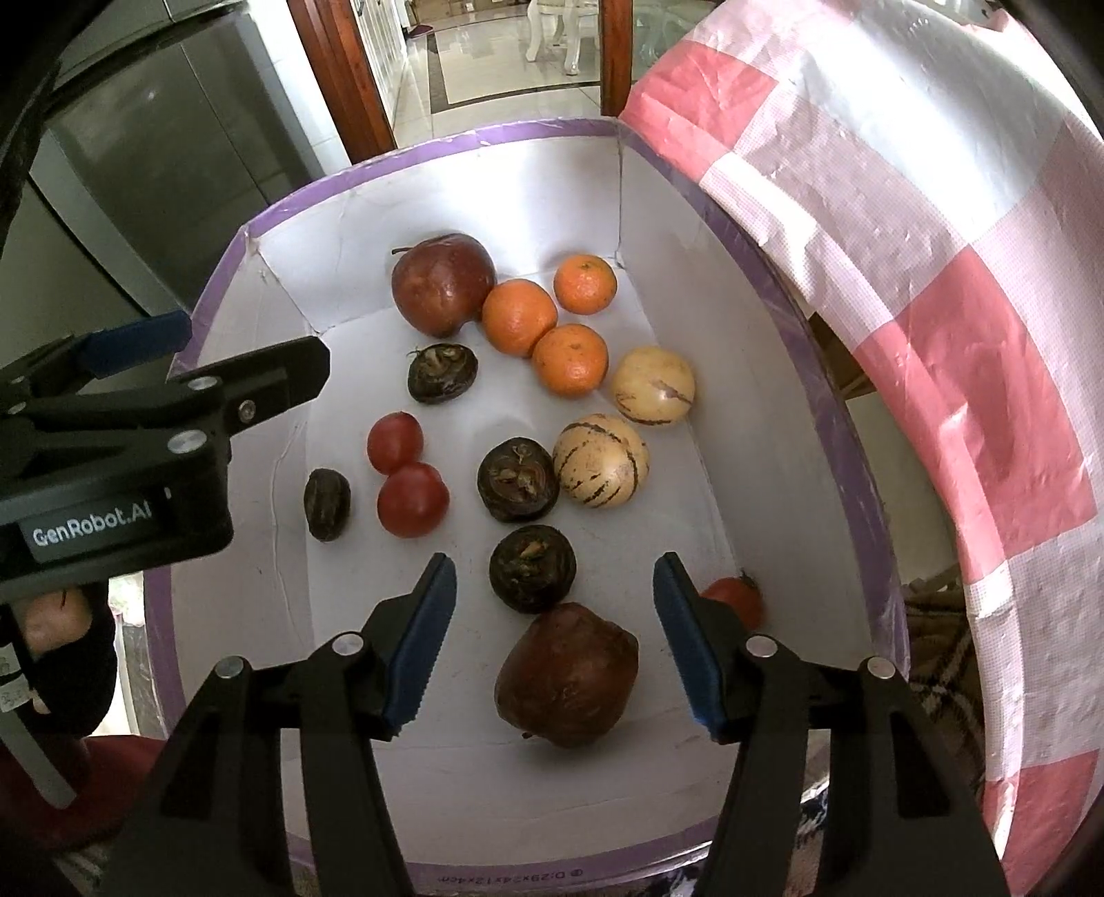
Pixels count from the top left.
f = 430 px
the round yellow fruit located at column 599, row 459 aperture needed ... 46 mm
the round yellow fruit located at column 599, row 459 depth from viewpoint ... 198 mm
